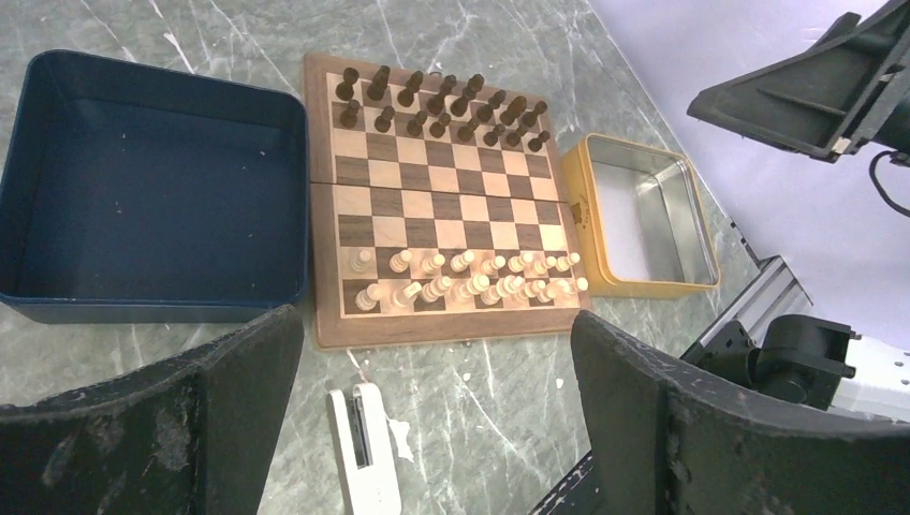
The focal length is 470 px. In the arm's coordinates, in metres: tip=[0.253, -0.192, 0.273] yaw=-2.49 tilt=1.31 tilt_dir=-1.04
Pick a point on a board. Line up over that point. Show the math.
Board: at (425, 193)
Where the gripper would land: (305, 397)
Offset right in the picture: about 0.083 m
Offset up in the picture: about 0.195 m
Picture right, in the arm's axes = (cos(yaw), sin(yaw)) = (cos(-2.49), sin(-2.49)) = (-0.795, -0.606)
Picture up, in the arm's axes = (-sin(yaw), cos(yaw)) = (0.606, -0.795)
Move = offset right * picture right + offset up * picture up = 0.083 * (-0.795, -0.606) + 0.195 * (0.606, -0.795) = (0.052, -0.205) m
New position = tip + move = (0.253, -0.192) + (0.052, -0.205) = (0.305, -0.397) m
Distance to move = sqrt(0.052^2 + (-0.205)^2) = 0.211 m
Lined up before the move (within 0.02 m)? 0.211 >= 0.02, so no
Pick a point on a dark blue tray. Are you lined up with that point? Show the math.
Dark blue tray: at (156, 197)
Where the gripper would land: (305, 397)
Offset right in the picture: about -0.138 m
Offset up in the picture: about 0.146 m
Picture right, in the arm's axes = (cos(yaw), sin(yaw)) = (cos(-2.49), sin(-2.49)) = (-0.795, -0.606)
Picture up, in the arm's axes = (-sin(yaw), cos(yaw)) = (0.606, -0.795)
Move = offset right * picture right + offset up * picture up = -0.138 * (-0.795, -0.606) + 0.146 * (0.606, -0.795) = (0.198, -0.032) m
New position = tip + move = (0.253, -0.192) + (0.198, -0.032) = (0.451, -0.224) m
Distance to move = sqrt(0.198^2 + (-0.032)^2) = 0.201 m
Lined up (within 0.02 m)? 0.201 >= 0.02, so no
